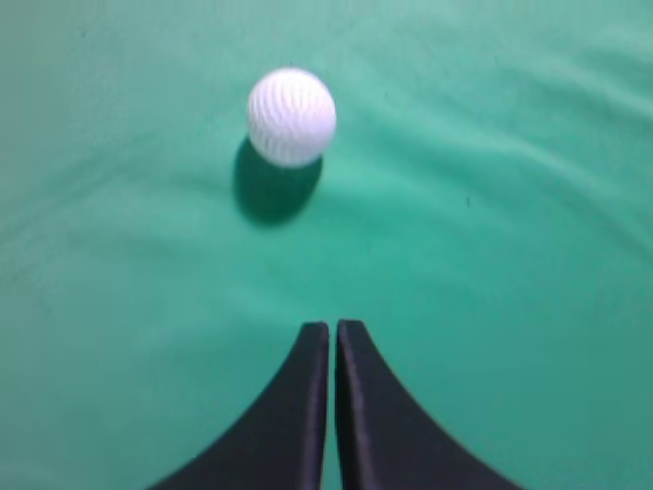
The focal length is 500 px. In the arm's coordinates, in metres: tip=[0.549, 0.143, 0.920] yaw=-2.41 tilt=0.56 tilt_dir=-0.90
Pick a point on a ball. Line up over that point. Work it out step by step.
Ball: pixel (291, 117)
Where the gripper would land: (322, 343)
Error right in the picture ≈ -0.016 m
Error up in the picture ≈ 0.092 m
Picture right, in the arm's axes = (cos(yaw), sin(yaw)) = (cos(-2.41), sin(-2.41)) = (-0.744, -0.668)
Picture up, in the arm's axes = (-sin(yaw), cos(yaw)) = (0.668, -0.744)
Move = error right × picture right + error up × picture up = -0.016 × (-0.744, -0.668) + 0.092 × (0.668, -0.744) = (0.073, -0.058) m
New position = tip + move = (0.549, 0.143) + (0.073, -0.058) = (0.622, 0.085) m
Distance to move = √(0.073² + (-0.058)²) = 0.093 m
Lined up before moving (within 0.02 m)? 0.093 ≥ 0.02, so no
